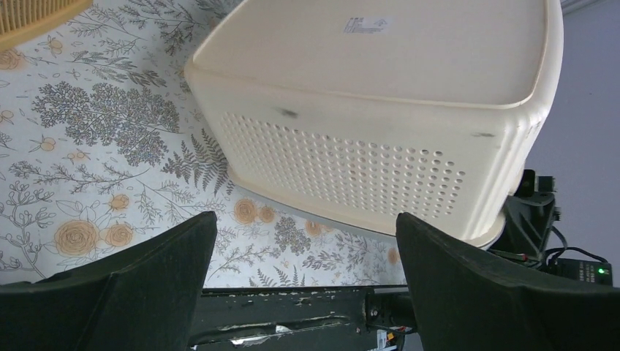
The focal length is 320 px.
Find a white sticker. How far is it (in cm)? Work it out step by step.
Location: (360, 25)
Endpoints: (346, 25), (390, 25)
Size in pixels = 390 - 346 = 44 px
Actual size ≈ 4.2 cm
Distance from the camera = focal length × actual size / size in pixels = 320 × 4.2 / 44 = 30.5 cm
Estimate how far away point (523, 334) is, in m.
0.062
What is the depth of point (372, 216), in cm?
35.5
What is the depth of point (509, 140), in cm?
22.0
